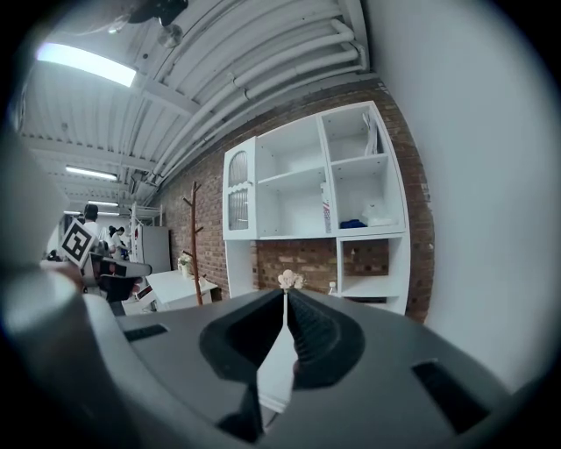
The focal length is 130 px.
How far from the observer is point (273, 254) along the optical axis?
3.379ft

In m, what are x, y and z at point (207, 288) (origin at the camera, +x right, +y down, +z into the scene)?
(-0.828, 0.699, 1.218)

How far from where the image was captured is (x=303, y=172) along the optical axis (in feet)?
2.040

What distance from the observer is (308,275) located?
88.9 centimetres

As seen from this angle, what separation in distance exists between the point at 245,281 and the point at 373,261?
911mm

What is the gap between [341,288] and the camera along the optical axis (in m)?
0.511

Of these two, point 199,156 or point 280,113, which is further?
point 199,156

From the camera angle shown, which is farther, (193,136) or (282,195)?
(193,136)

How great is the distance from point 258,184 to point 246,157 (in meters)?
0.217

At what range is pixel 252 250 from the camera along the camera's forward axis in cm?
112.2

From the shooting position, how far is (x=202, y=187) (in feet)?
5.133

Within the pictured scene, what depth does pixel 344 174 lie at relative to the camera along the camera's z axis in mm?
639

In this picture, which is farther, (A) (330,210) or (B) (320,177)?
(B) (320,177)

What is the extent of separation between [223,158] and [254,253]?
117.5cm

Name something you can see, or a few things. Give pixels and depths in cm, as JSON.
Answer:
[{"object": "book", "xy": [324, 206], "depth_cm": 63.0}]

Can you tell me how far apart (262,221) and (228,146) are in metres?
1.239

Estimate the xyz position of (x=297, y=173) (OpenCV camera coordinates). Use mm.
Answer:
(65, -252, 630)

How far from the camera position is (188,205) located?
5.719 ft
